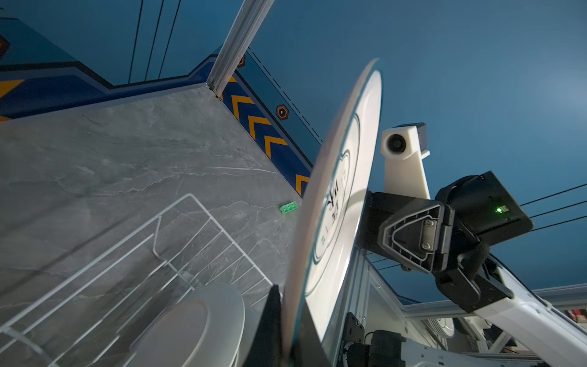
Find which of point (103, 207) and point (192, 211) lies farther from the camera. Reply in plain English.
The more distant is point (192, 211).

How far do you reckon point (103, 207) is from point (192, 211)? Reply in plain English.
About 14.0 centimetres.

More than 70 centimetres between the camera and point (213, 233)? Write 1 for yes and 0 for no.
0

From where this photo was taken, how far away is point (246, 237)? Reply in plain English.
Depth: 47.6 centimetres.

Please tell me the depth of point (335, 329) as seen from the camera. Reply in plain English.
52.8 centimetres or so.

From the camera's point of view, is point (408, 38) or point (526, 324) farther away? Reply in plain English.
Point (408, 38) is the more distant one.

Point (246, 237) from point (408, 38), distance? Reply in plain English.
Best guess: 54.0 centimetres.

